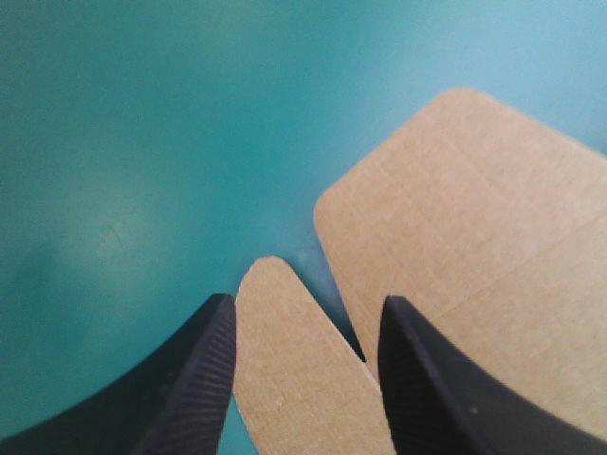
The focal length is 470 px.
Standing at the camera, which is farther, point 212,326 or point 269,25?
point 269,25

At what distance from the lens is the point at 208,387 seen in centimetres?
9.3

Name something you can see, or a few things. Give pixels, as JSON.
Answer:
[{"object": "broader panel", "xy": [475, 237]}]

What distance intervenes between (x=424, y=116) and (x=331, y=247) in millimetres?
114

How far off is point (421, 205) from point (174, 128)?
7.71 inches

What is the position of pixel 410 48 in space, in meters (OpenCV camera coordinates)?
(0.080, -0.116, 0.348)

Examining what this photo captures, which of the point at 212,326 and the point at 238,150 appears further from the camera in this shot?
the point at 238,150

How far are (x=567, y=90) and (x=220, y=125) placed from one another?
247 mm

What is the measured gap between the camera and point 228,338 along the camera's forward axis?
11.0 cm

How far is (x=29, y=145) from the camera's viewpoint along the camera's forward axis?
1.262ft

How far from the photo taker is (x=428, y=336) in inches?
3.80

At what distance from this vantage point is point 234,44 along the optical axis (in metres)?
0.371

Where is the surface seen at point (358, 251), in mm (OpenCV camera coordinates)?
(38, 32, 323)

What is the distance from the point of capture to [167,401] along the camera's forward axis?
0.072 meters

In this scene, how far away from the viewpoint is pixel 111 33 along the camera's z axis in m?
0.391

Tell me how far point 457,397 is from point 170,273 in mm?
299

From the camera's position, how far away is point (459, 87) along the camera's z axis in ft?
1.094
